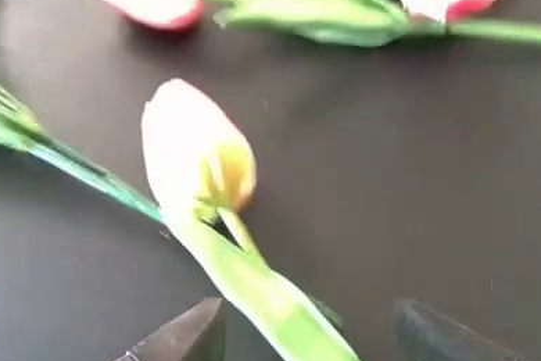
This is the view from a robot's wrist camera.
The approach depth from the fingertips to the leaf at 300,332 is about 1.4 cm.
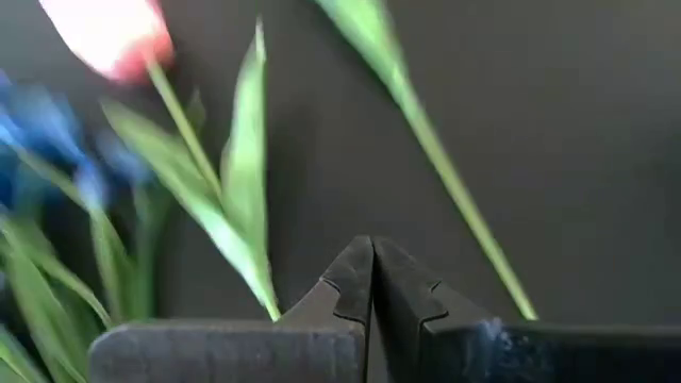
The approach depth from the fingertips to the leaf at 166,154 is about 3.6 cm.
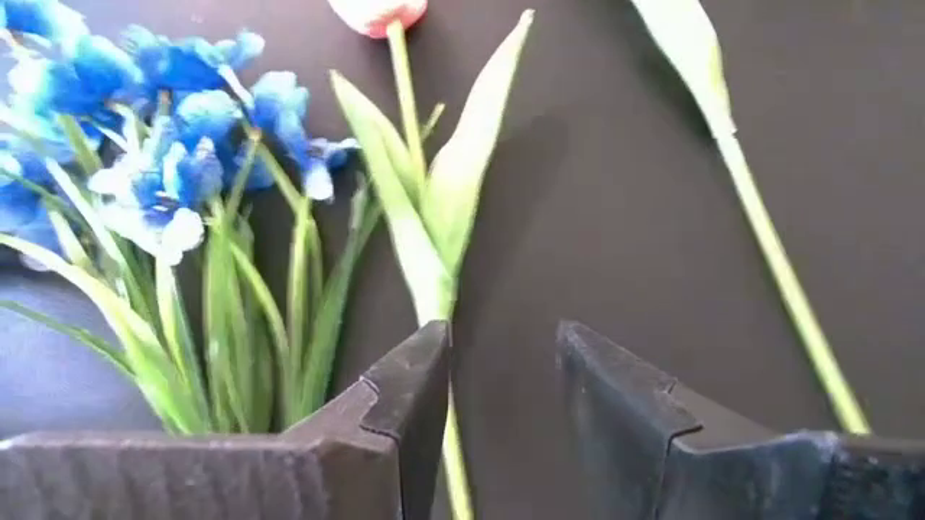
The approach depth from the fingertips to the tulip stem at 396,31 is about 8.4 cm.
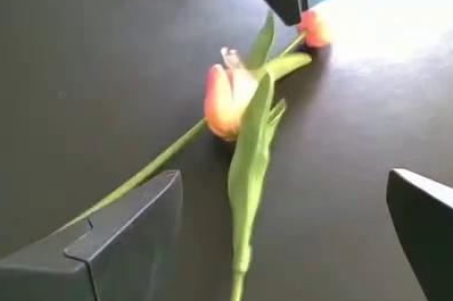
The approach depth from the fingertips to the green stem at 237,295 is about 4.3 cm.
